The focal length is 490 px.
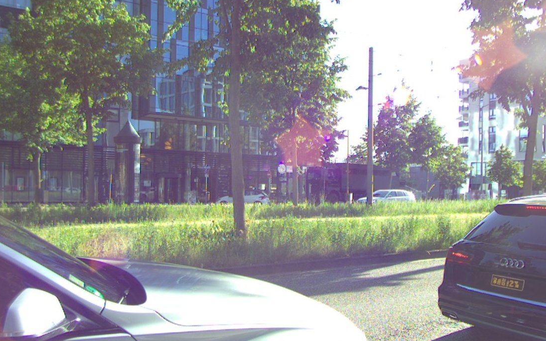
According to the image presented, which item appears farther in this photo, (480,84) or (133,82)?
(133,82)

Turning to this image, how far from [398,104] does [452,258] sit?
41436 mm

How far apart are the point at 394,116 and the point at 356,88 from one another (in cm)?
1932

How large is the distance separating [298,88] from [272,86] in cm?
159

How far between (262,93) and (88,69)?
737cm

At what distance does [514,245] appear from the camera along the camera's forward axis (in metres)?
4.41

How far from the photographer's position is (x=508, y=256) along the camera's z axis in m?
4.06

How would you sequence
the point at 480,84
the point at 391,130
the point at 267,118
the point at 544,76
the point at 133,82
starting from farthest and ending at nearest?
the point at 391,130 > the point at 267,118 > the point at 133,82 > the point at 480,84 > the point at 544,76

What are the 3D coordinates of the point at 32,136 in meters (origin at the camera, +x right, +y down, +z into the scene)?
(-14.02, -1.91, 27.40)

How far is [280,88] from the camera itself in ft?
72.9

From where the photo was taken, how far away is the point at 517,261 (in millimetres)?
4291

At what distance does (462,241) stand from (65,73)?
1611 cm

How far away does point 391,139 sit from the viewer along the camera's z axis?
43.0m

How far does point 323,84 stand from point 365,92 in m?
4.70

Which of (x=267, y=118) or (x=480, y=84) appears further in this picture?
(x=267, y=118)

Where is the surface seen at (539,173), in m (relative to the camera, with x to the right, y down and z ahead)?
(31.16, 0.44, 60.69)

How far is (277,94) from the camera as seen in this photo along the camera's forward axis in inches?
858

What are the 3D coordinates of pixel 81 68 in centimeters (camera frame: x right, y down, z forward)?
(-713, -365, 1775)

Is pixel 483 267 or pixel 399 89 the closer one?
pixel 483 267

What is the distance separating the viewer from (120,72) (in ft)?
60.4

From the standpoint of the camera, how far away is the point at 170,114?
153 ft

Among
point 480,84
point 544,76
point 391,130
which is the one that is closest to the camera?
point 544,76

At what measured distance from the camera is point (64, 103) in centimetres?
2631
